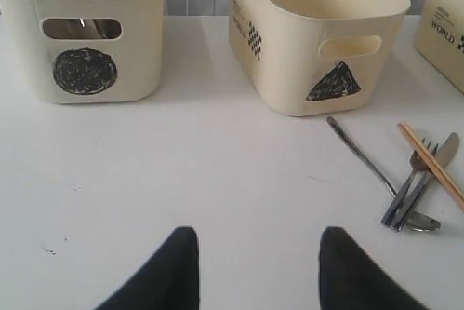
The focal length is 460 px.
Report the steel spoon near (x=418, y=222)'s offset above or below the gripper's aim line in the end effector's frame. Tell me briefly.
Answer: Shift 16.2 cm down.
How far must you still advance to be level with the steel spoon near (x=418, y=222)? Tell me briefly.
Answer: Approximately 28.8 cm.
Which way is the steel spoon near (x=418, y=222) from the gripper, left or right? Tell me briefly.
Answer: It's right for the steel spoon near (x=418, y=222).
